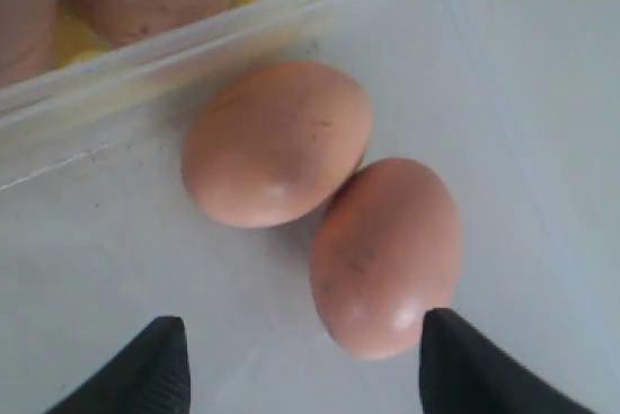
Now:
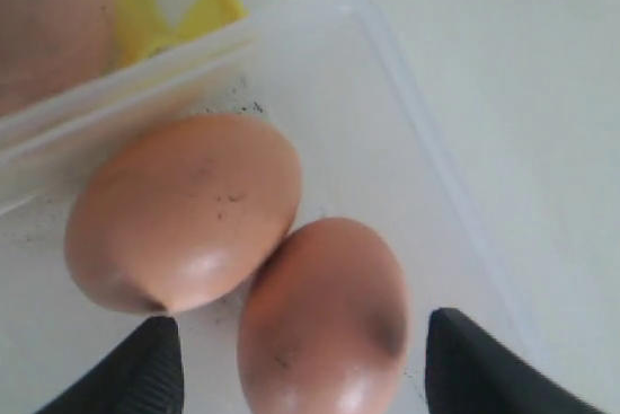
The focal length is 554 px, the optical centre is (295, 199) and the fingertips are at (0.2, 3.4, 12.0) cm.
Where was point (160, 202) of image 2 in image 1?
[267, 122]
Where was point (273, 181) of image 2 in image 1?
[353, 115]
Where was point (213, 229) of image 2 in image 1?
[308, 147]
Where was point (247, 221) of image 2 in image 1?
[334, 144]
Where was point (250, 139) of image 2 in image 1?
[335, 80]
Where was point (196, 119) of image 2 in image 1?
[285, 63]
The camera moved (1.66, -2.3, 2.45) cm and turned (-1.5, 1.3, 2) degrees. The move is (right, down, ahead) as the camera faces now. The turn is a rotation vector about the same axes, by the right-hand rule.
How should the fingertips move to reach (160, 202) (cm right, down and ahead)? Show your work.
In image 1: (267, 122)
Lens distortion: small
Corrected for the turn = (267, 122) rotated by (1.5, -1.3, -2) degrees = (251, 108)
Disparity in y = 108 - 202 = -94 px
Pixels from centre = 108 - 199 = -91 px
Depth = (focal length * move down - pixels from centre * move ahead) / disparity = (554 * (-2.3) - (-91) * 2.45) / (-94) = (-1274.2 - (-222.95)) / (-94) = -1051.25 / (-94) = 11.2 cm
Right of the camera = (x - centre x) * depth / focal length = (160 - 295) * 11.2 / 554 = -2.7 cm
Down from the camera = (y - centre y) * depth / focal length = (202 - 199) * 11.2 / 554 = 0.1 cm
Offset = (right, down, depth) - fingertips = (-2.7, 0.1, 11.2) - (0.2, 3.4, 12.0) = (-2.9, -3.3, -0.8) cm
Between the fingers? no
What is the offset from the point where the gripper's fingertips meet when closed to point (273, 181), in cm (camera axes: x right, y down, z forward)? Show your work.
In image 1: (353, 115)
Lens distortion: small
Corrected for the turn = (353, 115) rotated by (1.5, -1.3, -2) degrees = (337, 99)
Disparity in y = 99 - 181 = -82 px
Pixels from centre = 99 - 199 = -100 px
Depth = (focal length * move down - pixels from centre * move ahead) / disparity = (554 * (-2.3) - (-100) * 2.45) / (-82) = (-1274.2 - (-245)) / (-82) = -1029.2 / (-82) = 12.6 cm
Right of the camera = (x - centre x) * depth / focal length = (273 - 295) * 12.6 / 554 = -0.5 cm
Down from the camera = (y - centre y) * depth / focal length = (181 - 199) * 12.6 / 554 = -0.4 cm
Offset = (right, down, depth) - fingertips = (-0.5, -0.4, 12.6) - (0.2, 3.4, 12.0) = (-0.7, -3.8, 0.6) cm
Between the fingers? no
